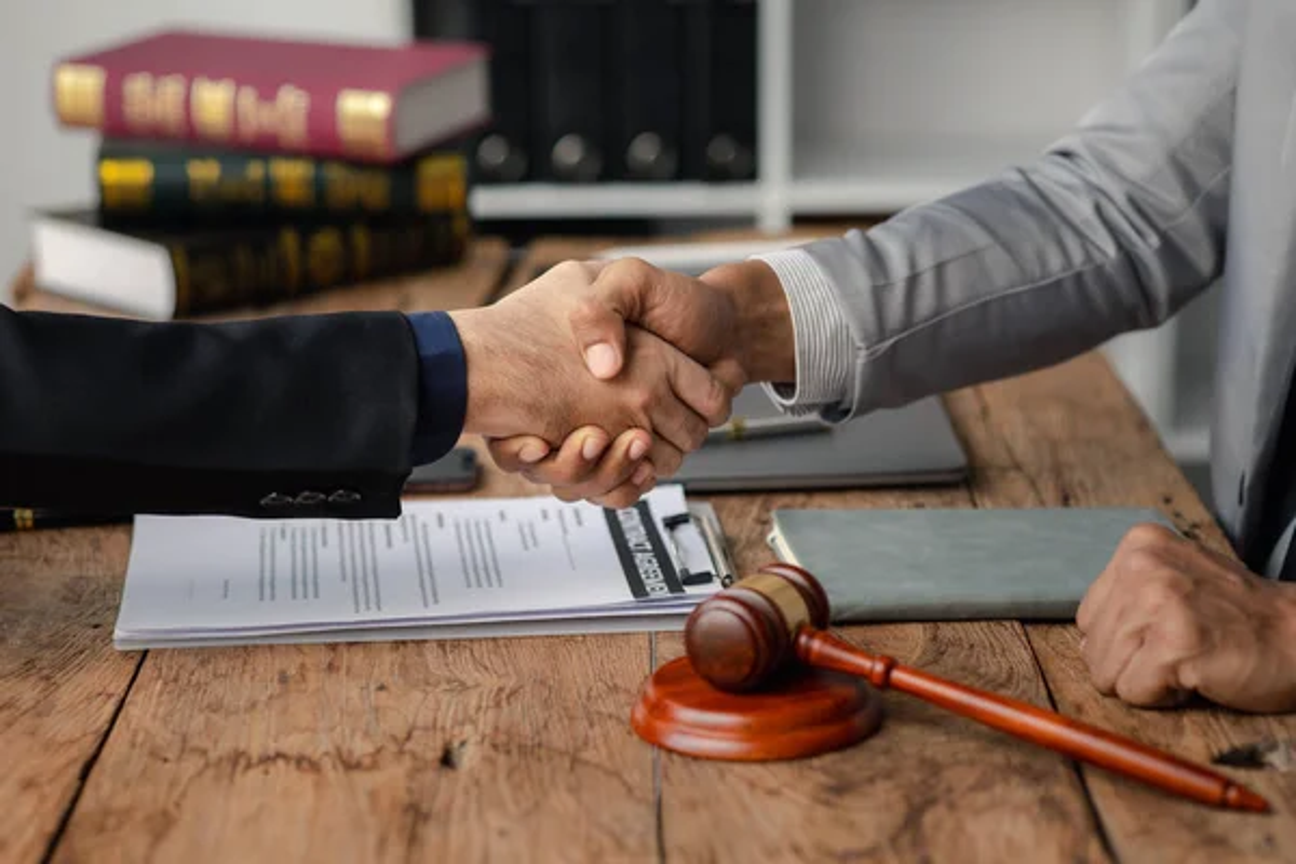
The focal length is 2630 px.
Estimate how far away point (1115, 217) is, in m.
1.386
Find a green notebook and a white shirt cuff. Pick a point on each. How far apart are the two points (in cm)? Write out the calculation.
Green notebook: at (955, 560), depth ≈ 120.0 cm
White shirt cuff: at (813, 335), depth ≈ 134.5 cm
Offset across the image ≈ 12.2 cm
Depth offset = 134.5 - 120.0 = 14.5 cm
Total distance = sqrt(offset across the image^2 + depth offset^2) = sqrt(12.2^2 + 14.5^2) = 18.9 cm
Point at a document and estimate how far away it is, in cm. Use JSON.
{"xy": [413, 573], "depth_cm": 120.1}
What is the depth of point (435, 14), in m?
2.335
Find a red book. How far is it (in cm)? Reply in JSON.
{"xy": [279, 91], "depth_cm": 178.0}
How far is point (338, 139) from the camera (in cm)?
177.0
